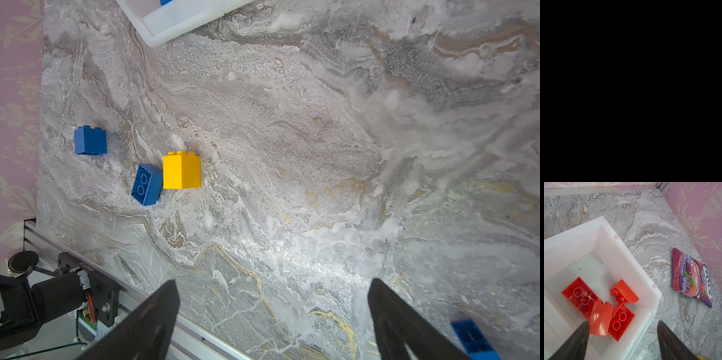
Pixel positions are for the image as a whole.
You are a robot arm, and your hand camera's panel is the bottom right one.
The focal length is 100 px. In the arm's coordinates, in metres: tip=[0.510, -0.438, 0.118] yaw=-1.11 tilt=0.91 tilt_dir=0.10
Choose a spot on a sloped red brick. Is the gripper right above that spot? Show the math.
Sloped red brick: at (600, 319)
Where the gripper would land: (605, 321)
Offset right in the image ≈ -0.008 m
Offset up in the image ≈ 0.003 m
Image right, in the arm's axes = (cos(yaw), sin(yaw)) = (cos(-1.11), sin(-1.11)) = (0.445, -0.896)
Image up, in the arm's axes = (-sin(yaw), cos(yaw)) = (0.896, 0.445)
Move = offset right * image right + offset up * image up = -0.008 * (0.445, -0.896) + 0.003 * (0.896, 0.445) = (-0.001, 0.009) m
New position = tip + move = (0.510, -0.438) + (-0.001, 0.009) = (0.509, -0.429) m
Length of the move = sqrt((-0.001)^2 + 0.009^2) = 0.009 m
Lined up (within 0.02 m)? 0.009 < 0.02, so yes
